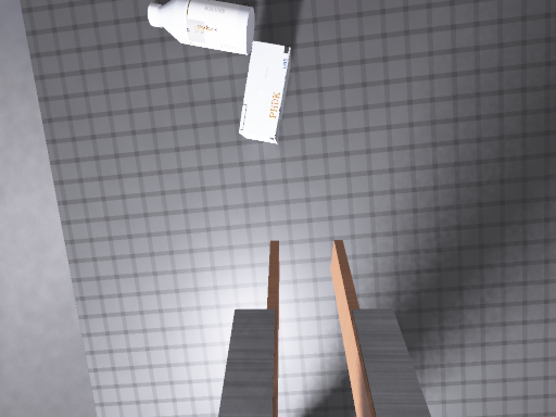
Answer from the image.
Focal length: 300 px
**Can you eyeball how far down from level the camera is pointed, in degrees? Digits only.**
83

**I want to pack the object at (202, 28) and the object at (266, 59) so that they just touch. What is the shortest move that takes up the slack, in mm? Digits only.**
15

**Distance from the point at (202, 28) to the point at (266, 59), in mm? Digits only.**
107

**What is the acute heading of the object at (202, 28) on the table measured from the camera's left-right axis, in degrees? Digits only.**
10

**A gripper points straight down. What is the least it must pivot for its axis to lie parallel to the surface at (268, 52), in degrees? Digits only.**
90

